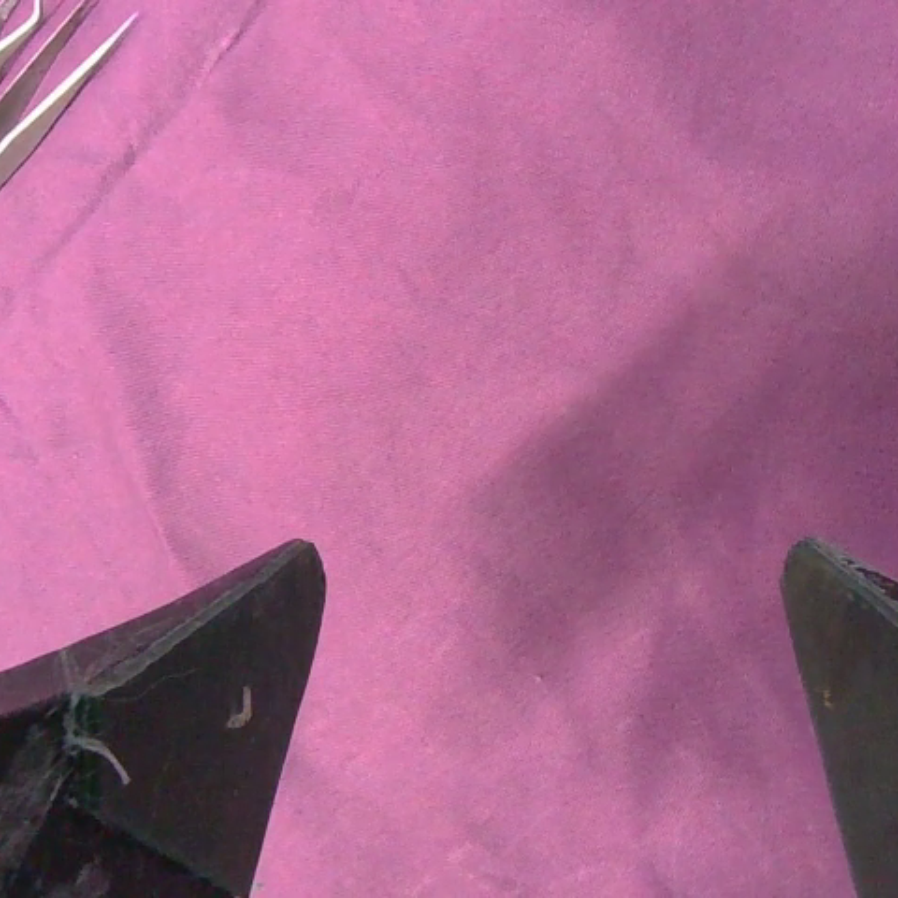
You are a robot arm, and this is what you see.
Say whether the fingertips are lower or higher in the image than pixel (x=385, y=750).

Higher

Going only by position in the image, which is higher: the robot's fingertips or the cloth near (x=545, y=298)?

The cloth near (x=545, y=298)

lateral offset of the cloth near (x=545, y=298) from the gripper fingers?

Left: 0.2 cm

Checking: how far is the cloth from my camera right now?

19.9 cm

